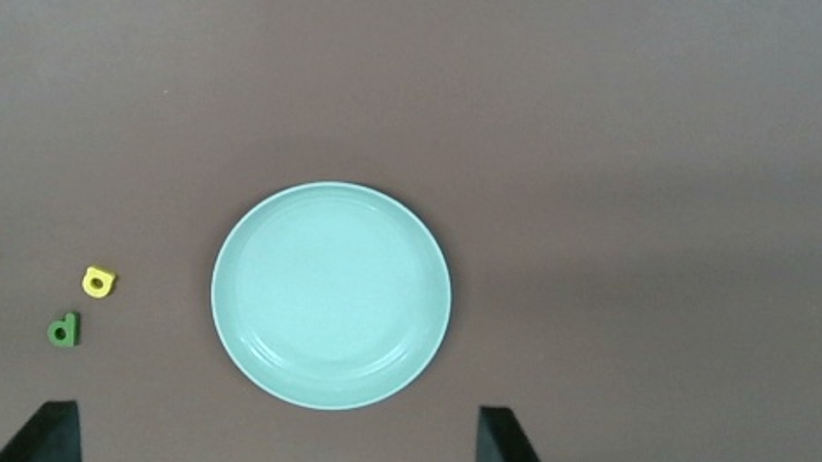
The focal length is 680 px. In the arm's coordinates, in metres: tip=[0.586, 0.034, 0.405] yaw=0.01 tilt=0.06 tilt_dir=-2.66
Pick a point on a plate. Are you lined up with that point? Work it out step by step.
Plate: pixel (330, 278)
Where the gripper would land: (339, 175)
Error right in the image: about -0.008 m
Error up in the image: about -0.088 m
Image right, in the arm's axes = (cos(yaw), sin(yaw)) = (cos(0.01), sin(0.01)) = (1.000, 0.010)
Image up, in the arm's axes = (-sin(yaw), cos(yaw)) = (-0.010, 1.000)
Move = error right * image right + error up * image up = -0.008 * (1.000, 0.010) + (-0.088) * (-0.010, 1.000) = (-0.007, -0.088) m
Goal = tip + move = (0.586, 0.034) + (-0.007, -0.088) = (0.579, -0.054) m
Distance to move = sqrt((-0.007)^2 + (-0.088)^2) = 0.088 m
Lined up (within 0.02 m)? 0.088 >= 0.02, so no
